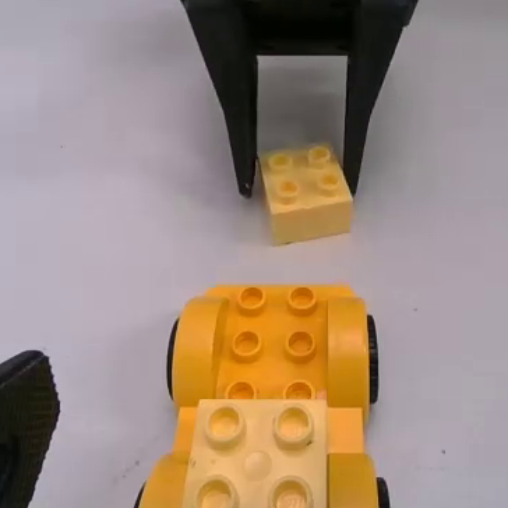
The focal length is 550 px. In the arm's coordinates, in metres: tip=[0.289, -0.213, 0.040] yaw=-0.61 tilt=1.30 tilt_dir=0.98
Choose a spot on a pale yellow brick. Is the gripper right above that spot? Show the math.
Pale yellow brick: at (257, 464)
Spot straight below the gripper: (334, 469)
Offset right in the image ≈ -0.018 m
Offset up in the image ≈ 0.001 m
Image right, in the arm's axes = (cos(yaw), sin(yaw)) = (cos(-0.61), sin(-0.61)) = (0.820, -0.573)
Image up, in the arm's axes = (-sin(yaw), cos(yaw)) = (0.573, 0.820)
Move = offset right · image right + offset up · image up = -0.018 · (0.820, -0.573) + 0.001 · (0.573, 0.820) = (-0.014, 0.011) m
New position = tip + move = (0.289, -0.213) + (-0.014, 0.011) = (0.275, -0.202) m
Distance to move = √((-0.014)² + 0.011²) = 0.018 m
Lined up (within 0.02 m)? 0.018 < 0.02, so yes
